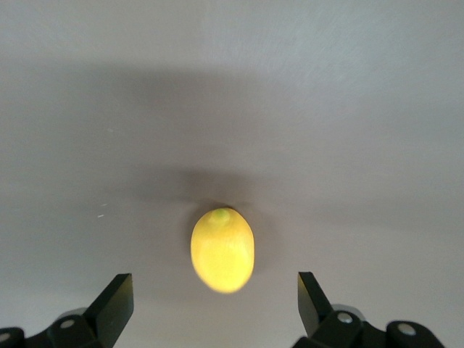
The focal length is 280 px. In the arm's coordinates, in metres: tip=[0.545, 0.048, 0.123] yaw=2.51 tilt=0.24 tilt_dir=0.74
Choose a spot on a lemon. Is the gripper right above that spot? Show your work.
Lemon: at (222, 242)
Going straight down, the gripper lands at: (228, 187)
Offset right in the picture ≈ -0.003 m
Offset up in the picture ≈ -0.033 m
Picture right, in the arm's axes = (cos(yaw), sin(yaw)) = (cos(2.51), sin(2.51)) = (-0.807, 0.590)
Picture up, in the arm's axes = (-sin(yaw), cos(yaw)) = (-0.590, -0.807)
Move = offset right · picture right + offset up · picture up = -0.003 · (-0.807, 0.590) + (-0.033) · (-0.590, -0.807) = (0.022, 0.025) m
New position = tip + move = (0.545, 0.048) + (0.022, 0.025) = (0.567, 0.073) m
Distance to move = √(0.022² + 0.025²) = 0.033 m
Lined up (within 0.02 m)? 0.033 ≥ 0.02, so no
